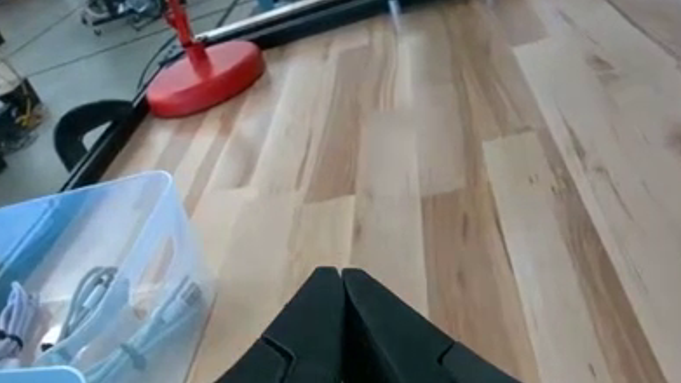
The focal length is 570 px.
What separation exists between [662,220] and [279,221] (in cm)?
23.0

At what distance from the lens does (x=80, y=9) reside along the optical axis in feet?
18.05

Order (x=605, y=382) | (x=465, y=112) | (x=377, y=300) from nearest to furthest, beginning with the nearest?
(x=377, y=300) → (x=605, y=382) → (x=465, y=112)

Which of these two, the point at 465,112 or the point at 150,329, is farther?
the point at 465,112

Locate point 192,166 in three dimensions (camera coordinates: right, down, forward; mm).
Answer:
(-140, -24, 522)

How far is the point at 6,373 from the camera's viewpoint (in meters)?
0.22

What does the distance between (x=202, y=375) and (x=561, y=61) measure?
0.36 metres

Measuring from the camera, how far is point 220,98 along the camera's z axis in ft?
2.08

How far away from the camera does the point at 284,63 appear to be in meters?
0.69

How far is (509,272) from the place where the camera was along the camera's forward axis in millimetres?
298

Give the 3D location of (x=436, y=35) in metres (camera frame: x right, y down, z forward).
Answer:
(0.098, -0.162, 0.604)

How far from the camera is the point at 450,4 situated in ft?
2.20

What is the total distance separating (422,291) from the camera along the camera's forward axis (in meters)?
0.30

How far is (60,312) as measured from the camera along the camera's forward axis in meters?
0.39

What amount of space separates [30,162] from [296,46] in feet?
11.02

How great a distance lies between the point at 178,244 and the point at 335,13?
488 millimetres

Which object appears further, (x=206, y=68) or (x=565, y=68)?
(x=206, y=68)

